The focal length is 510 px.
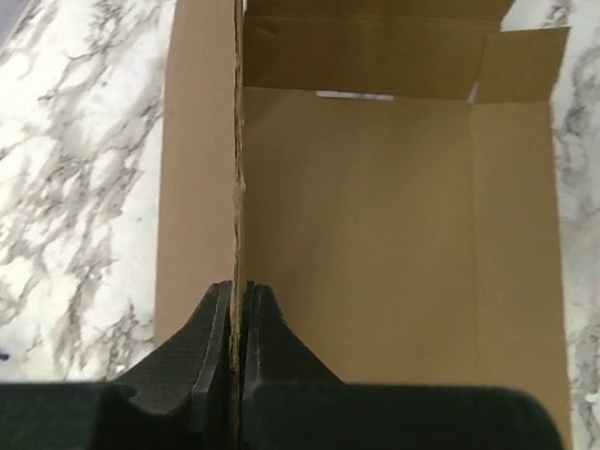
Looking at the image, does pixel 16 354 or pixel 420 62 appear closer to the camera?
pixel 420 62

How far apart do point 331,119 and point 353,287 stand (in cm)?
12.5

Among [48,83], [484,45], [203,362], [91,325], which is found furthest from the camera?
[48,83]

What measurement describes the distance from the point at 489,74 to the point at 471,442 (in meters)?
0.381

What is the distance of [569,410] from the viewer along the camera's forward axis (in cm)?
35.5

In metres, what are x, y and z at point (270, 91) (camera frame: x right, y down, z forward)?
(-0.022, -0.099, 0.376)

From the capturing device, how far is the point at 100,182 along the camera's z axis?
466 millimetres

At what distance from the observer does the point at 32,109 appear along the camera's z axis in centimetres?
50.1

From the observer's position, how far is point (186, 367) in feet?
0.276

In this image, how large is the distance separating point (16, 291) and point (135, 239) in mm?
125

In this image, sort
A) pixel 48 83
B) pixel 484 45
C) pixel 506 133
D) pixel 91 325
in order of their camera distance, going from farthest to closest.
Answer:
pixel 48 83 > pixel 91 325 > pixel 506 133 > pixel 484 45

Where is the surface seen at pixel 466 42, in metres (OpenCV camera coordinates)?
(0.113, -0.124, 0.352)

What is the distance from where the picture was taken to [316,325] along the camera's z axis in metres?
0.353

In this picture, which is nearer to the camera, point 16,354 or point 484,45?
point 484,45

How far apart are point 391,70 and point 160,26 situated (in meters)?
0.262

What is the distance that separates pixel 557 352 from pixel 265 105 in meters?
0.270

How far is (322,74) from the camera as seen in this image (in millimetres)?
369

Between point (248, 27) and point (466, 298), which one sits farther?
point (466, 298)

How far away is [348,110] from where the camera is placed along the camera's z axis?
38.2 cm

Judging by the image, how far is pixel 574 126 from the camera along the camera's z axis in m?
0.417

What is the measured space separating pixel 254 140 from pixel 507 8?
0.617ft

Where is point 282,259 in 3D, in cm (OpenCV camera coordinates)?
(-1.3, 2.4, 35.8)

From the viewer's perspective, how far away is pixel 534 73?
1.215 feet
